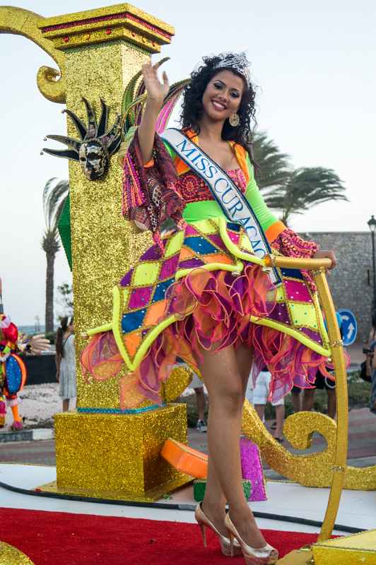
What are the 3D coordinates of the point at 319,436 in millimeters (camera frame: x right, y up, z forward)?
(1527, -1781, 8430)

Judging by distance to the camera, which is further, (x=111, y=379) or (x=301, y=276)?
(x=111, y=379)

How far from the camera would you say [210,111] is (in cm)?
299

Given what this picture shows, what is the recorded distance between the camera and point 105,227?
411 centimetres

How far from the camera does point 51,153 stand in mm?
4195

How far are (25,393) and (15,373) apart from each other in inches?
237

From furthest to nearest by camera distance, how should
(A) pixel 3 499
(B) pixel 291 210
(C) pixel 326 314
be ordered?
(B) pixel 291 210, (A) pixel 3 499, (C) pixel 326 314

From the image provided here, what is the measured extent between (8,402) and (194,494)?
5.63m

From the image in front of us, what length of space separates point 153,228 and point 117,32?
5.58 ft

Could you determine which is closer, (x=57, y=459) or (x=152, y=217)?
(x=152, y=217)

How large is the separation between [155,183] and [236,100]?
1.72 ft

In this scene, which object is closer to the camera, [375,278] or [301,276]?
[301,276]

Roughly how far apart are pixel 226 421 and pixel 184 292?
0.49 meters

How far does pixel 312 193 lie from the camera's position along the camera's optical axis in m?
23.6

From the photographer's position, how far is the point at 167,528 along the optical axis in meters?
3.24

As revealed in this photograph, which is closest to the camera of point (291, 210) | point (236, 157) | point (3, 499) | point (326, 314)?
point (326, 314)

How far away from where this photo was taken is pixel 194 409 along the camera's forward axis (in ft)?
36.6

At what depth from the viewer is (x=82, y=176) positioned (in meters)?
4.18

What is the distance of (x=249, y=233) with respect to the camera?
2961 millimetres

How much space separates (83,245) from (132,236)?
0.29 metres

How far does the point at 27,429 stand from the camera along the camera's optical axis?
9.37 meters

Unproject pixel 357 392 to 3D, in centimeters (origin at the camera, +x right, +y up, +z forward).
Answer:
(288, -186, 1232)

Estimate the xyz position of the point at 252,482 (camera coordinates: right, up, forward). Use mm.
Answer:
(338, -1043, 3799)
